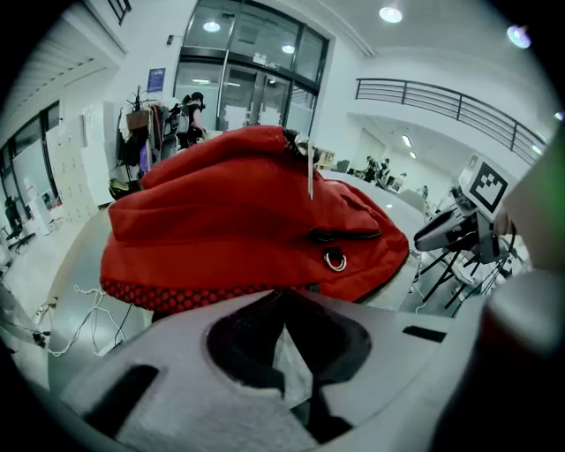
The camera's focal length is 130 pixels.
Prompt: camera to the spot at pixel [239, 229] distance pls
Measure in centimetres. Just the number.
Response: 8.2

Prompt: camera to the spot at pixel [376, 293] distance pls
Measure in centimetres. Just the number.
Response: 13.7

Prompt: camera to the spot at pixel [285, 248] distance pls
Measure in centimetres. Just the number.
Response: 10.8

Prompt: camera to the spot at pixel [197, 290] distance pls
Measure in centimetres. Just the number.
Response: 7.4

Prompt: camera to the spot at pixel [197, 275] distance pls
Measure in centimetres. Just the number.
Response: 7.5

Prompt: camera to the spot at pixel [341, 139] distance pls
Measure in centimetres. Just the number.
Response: 348.0

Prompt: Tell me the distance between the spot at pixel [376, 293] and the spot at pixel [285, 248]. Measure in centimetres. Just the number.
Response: 13.6

